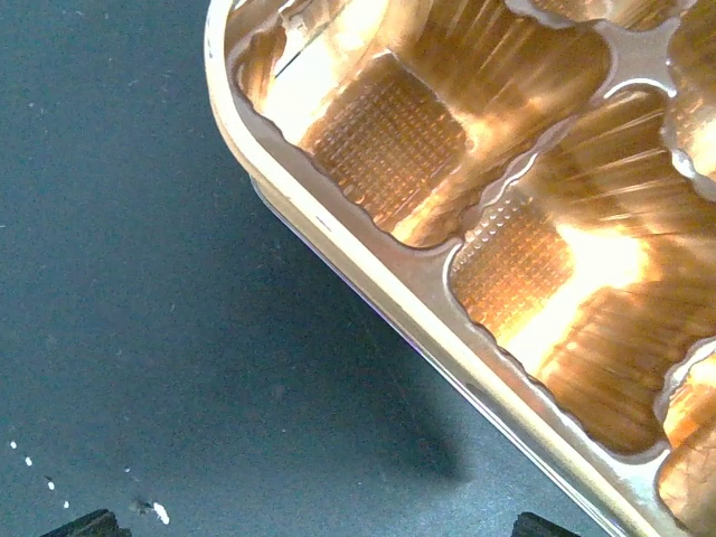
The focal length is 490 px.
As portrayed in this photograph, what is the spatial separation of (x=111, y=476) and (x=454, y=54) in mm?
129

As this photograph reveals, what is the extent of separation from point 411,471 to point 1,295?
0.11m

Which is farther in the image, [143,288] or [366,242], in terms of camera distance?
[143,288]

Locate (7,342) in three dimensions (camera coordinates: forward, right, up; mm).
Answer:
(112, -86, -18)

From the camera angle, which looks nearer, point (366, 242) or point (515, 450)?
point (366, 242)

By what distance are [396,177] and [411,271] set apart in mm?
56

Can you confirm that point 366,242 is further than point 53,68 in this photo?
No

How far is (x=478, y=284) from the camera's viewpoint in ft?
0.39

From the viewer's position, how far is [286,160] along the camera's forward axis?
6.2cm

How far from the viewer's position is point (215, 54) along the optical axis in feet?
0.21

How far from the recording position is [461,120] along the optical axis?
11.7 cm

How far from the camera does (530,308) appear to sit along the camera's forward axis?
0.12 m

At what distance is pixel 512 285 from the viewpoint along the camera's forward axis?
0.12 m

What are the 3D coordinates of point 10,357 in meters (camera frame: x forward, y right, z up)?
(0.112, -0.086, -0.022)

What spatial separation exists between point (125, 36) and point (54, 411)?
93 mm

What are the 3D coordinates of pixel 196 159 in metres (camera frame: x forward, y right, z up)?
(0.115, -0.039, 0.027)

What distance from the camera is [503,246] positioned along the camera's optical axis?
119mm

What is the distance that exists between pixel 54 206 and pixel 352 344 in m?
0.08

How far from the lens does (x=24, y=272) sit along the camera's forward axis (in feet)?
0.37

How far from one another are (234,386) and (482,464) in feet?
0.22

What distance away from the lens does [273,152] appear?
0.203 feet
